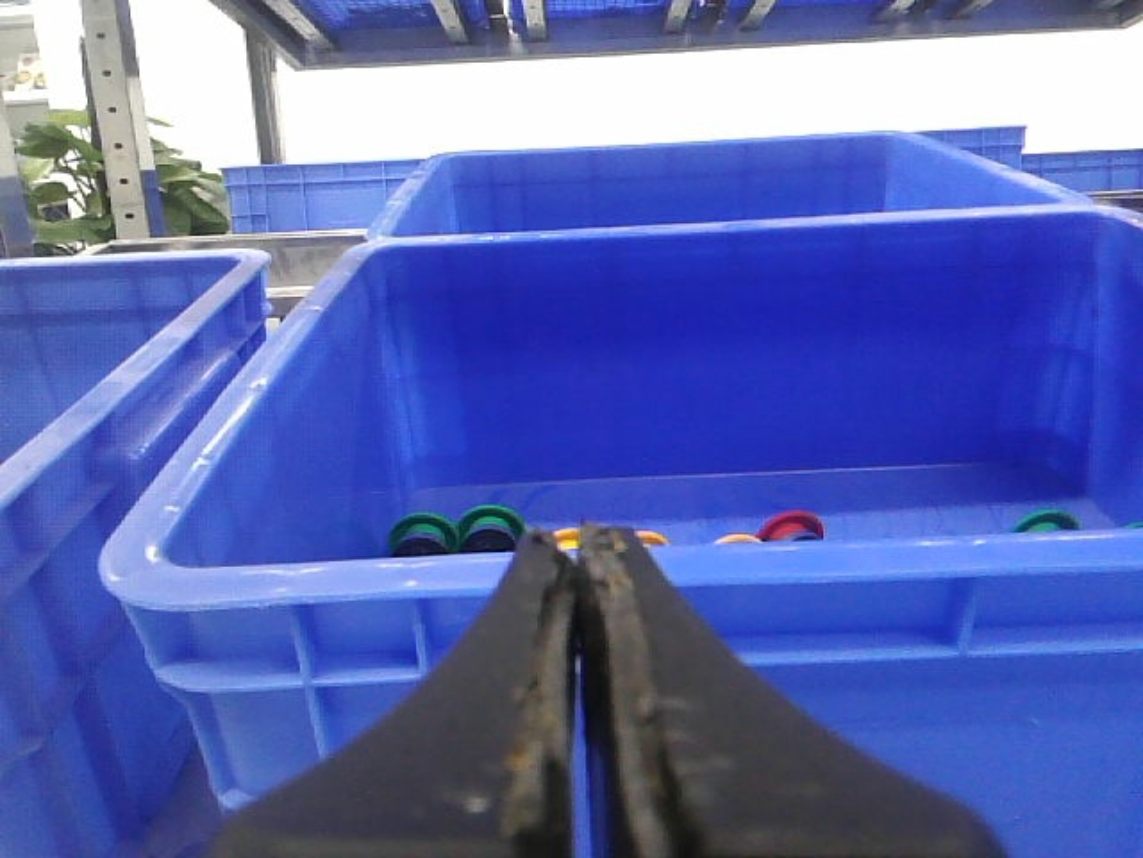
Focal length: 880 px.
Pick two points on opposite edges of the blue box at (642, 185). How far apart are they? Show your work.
Real size ≈ 42.5 cm
Endpoints: (393, 197), (1004, 168)
Apparent size = √((1004 − 393)² + (197 − 168)²) = 612 px
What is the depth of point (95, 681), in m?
0.29
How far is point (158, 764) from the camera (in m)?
0.32
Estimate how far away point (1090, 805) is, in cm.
24.9
